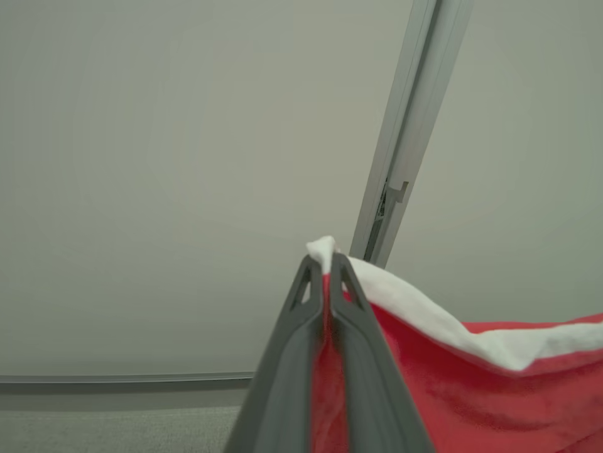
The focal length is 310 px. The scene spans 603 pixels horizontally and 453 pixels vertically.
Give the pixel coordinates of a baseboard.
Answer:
[89, 378]

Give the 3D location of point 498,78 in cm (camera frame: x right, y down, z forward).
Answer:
(25.0, -19.0, 37.0)

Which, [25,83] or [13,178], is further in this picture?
[13,178]

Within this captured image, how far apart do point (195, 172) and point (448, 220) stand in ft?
1.188

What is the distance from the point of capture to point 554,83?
0.374 meters

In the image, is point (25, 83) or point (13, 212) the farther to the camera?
point (13, 212)

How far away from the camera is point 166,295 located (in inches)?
18.28

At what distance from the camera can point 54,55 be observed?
321mm

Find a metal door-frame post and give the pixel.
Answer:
(409, 126)

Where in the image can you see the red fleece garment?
(496, 384)

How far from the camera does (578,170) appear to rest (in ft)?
1.399

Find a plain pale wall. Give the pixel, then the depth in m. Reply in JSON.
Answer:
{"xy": [120, 157], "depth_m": 0.372}

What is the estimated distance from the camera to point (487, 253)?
0.486 meters

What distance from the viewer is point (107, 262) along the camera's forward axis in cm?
42.9

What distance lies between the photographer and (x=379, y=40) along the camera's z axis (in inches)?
13.58

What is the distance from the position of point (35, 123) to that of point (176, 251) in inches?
7.94

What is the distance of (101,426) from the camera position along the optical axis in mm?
228

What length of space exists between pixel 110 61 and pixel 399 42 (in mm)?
307

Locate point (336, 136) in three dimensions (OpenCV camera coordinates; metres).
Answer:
(0.045, -0.112, 0.388)

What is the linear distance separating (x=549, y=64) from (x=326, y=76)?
0.293 meters
